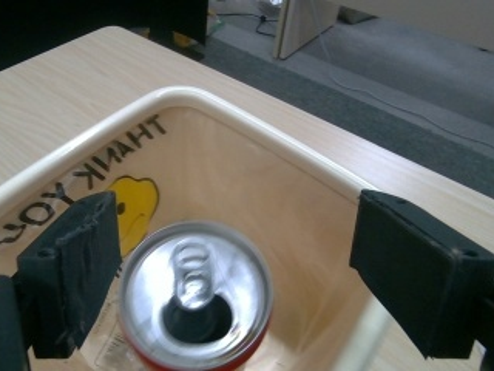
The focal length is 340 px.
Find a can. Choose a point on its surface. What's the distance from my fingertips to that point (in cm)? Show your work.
Where the fingertips would meet: at (231, 205), depth ≈ 11.2 cm
Can: at (195, 291), depth ≈ 11.9 cm
Forward = object depth − fingertip depth = 11.9 − 11.2 = 0.7 cm
Right of the fingertips ≈ -1.2 cm
Down from the fingertips ≈ 3.1 cm
Total distance = √(forward² + right² + down²) = √(0.7² + (-1.2)² + 3.1²) = 3.4 cm
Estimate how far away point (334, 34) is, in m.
1.85
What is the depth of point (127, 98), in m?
0.44
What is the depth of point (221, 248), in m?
0.13
